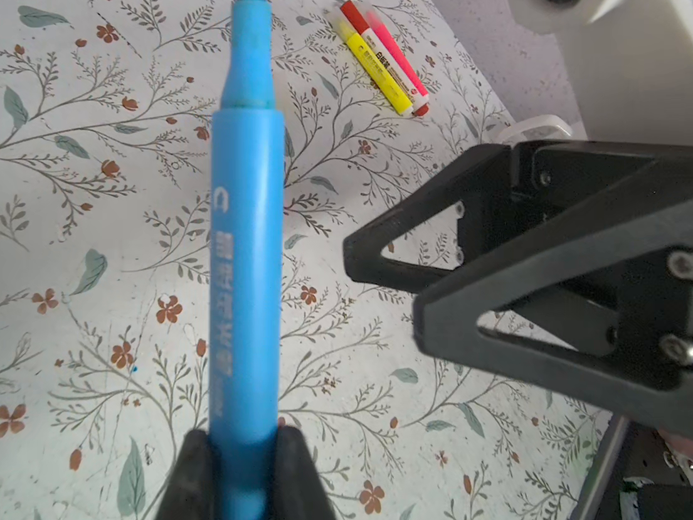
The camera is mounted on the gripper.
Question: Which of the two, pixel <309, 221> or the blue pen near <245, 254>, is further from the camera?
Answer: Pixel <309, 221> is the farther one.

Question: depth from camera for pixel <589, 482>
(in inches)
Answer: Around 17 in.

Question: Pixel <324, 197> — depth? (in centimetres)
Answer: Pixel <324, 197> sits about 35 cm away.

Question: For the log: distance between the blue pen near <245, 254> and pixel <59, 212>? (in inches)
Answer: About 8 in, straight-line.

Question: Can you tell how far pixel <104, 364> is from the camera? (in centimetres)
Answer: That's 21 cm.

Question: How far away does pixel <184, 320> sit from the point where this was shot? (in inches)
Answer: 10 in or so.

